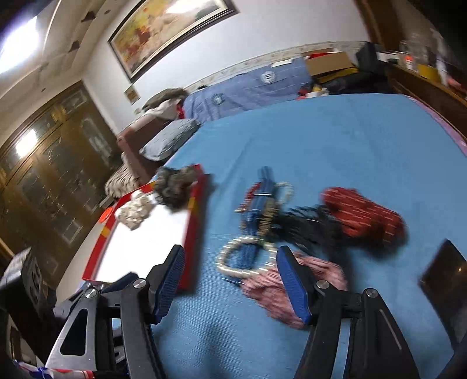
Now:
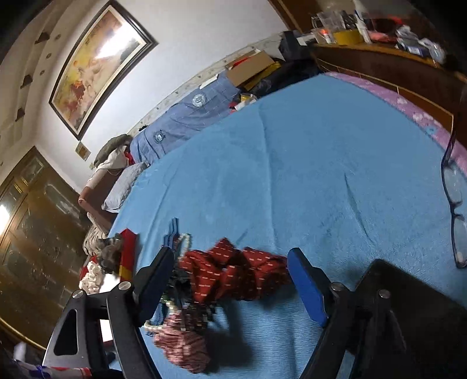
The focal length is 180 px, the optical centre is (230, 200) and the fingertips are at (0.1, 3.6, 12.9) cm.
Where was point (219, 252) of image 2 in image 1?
[354, 197]
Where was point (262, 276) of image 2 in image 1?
[392, 224]
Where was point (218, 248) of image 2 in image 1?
[352, 195]
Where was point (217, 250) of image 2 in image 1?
[352, 196]
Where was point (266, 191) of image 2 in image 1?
[372, 168]
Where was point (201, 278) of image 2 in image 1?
[345, 213]
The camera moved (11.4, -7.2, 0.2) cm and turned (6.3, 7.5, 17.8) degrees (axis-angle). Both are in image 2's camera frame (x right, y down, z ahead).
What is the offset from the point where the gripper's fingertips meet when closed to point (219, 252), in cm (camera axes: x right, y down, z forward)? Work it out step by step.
Match in image 1: (354, 197)
Lens distortion: too large to triangulate
Estimated depth: about 16.3 cm
Right of the camera = (x - centre x) * depth / focal length = (219 - 230) * 16.3 / 180 = -1.0 cm
Down from the camera = (y - centre y) * depth / focal length = (252 - 200) * 16.3 / 180 = 4.7 cm
From the fingertips = (right, down, depth) - fingertips = (-1.0, 4.7, 16.3) - (0.1, 3.6, 12.9) = (-1.1, 1.1, 3.4) cm
Would the fingertips close on that exact spot? no
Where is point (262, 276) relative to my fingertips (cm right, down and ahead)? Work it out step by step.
Match in image 1: (392, 224)
Lens distortion: too large to triangulate
Estimated depth: about 13.7 cm
Right of the camera: about 2.7 cm
Down from the camera: about 6.3 cm
From the fingertips = (right, down, depth) - fingertips = (2.7, 6.3, 13.7) - (0.1, 3.6, 12.9) = (2.6, 2.7, 0.8) cm
Would the fingertips close on that exact spot? no
